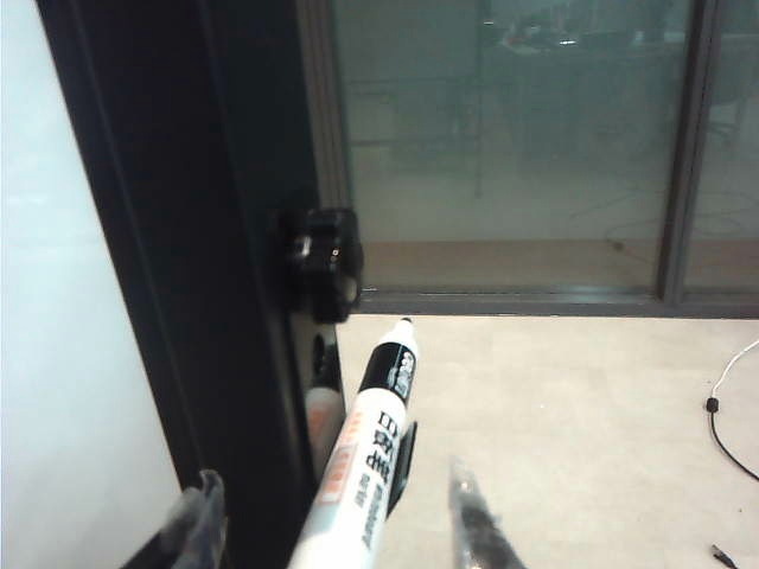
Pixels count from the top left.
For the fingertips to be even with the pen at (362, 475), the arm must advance 1.3 centimetres.
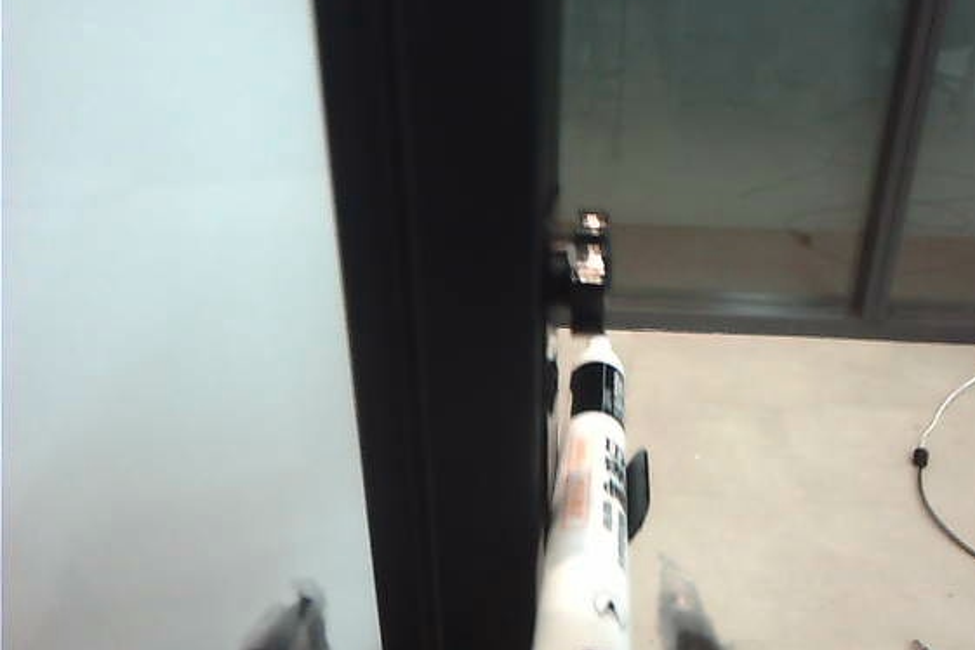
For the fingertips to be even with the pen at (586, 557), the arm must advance 3.2 centimetres.
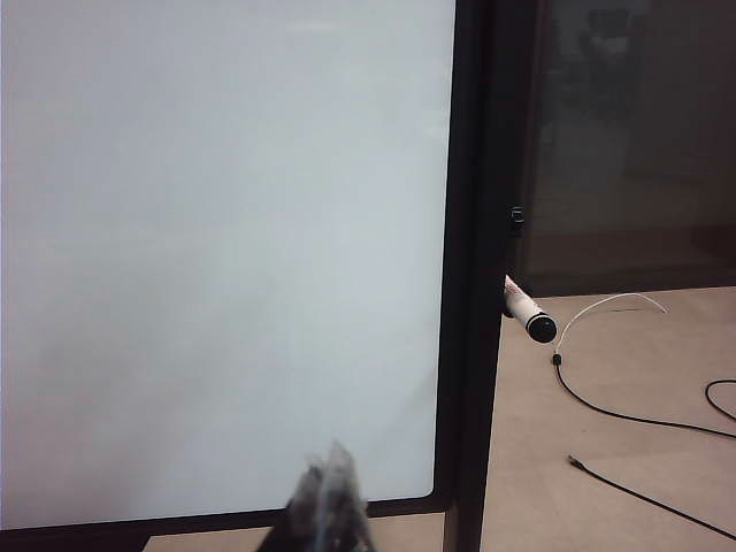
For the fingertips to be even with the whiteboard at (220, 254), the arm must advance 20.6 centimetres.
